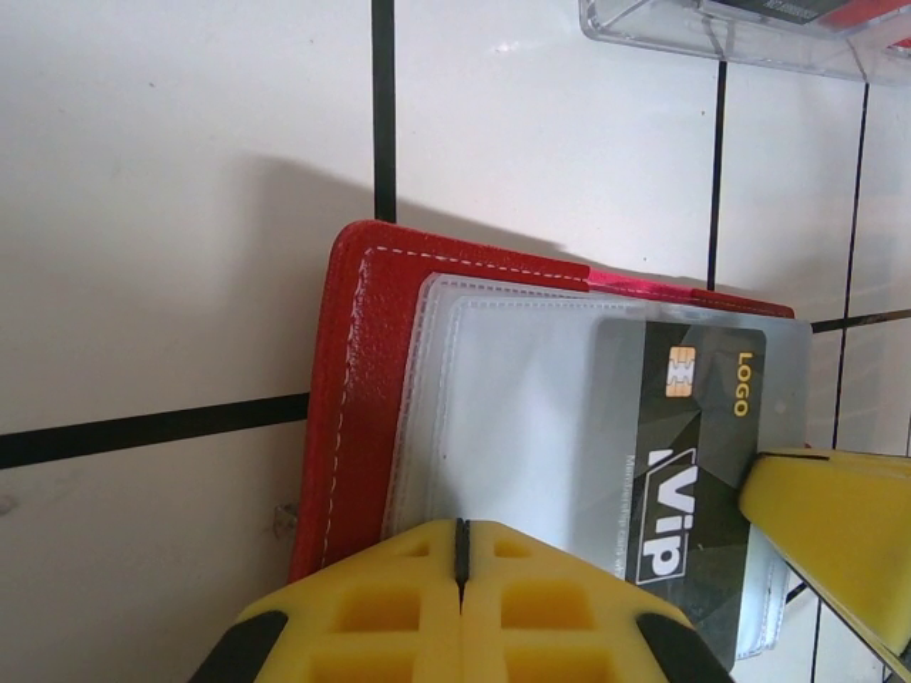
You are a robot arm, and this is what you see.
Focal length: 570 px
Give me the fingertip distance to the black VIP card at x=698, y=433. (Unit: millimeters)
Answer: 68
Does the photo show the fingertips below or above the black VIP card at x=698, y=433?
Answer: below
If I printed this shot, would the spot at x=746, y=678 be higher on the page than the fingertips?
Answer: no
